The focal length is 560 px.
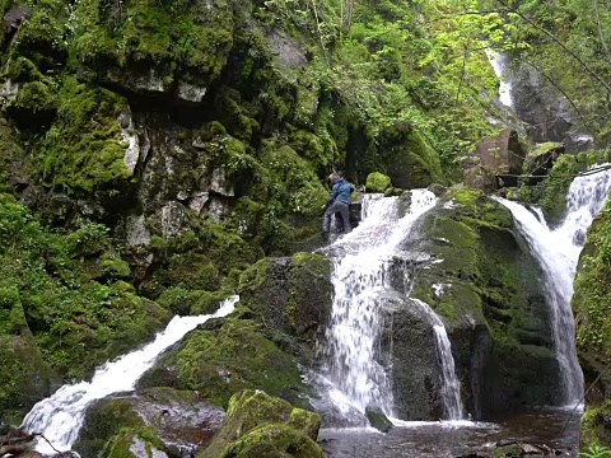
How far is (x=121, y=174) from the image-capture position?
13.8 meters

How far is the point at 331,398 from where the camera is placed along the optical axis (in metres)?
9.72

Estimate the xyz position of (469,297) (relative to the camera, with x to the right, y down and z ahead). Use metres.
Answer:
(3.24, 1.35, 10.88)

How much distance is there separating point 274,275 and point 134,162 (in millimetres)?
5152

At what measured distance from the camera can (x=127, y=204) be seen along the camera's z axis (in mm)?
14219

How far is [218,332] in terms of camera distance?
10.7 m

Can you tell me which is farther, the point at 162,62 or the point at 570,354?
the point at 162,62

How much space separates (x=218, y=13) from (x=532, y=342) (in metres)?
11.6

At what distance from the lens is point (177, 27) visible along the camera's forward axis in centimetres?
1467

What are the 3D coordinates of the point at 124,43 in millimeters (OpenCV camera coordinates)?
(-4468, -4575, 14041)

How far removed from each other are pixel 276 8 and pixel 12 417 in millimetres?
16303

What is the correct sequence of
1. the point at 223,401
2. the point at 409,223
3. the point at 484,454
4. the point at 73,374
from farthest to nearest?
the point at 409,223
the point at 73,374
the point at 223,401
the point at 484,454

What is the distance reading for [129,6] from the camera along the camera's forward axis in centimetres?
1448

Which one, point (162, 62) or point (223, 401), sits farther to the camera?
point (162, 62)

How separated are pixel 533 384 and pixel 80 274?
10207 mm

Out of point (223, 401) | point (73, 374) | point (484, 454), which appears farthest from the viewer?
point (73, 374)

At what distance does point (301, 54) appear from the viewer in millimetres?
20399

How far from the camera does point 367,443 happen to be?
7.90 metres

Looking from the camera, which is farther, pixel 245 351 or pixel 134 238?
pixel 134 238

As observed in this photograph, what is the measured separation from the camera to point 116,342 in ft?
37.8

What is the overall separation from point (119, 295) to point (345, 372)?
222 inches

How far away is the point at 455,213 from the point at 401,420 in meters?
5.56

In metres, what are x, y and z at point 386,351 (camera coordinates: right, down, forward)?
(1.49, 2.26, 10.19)
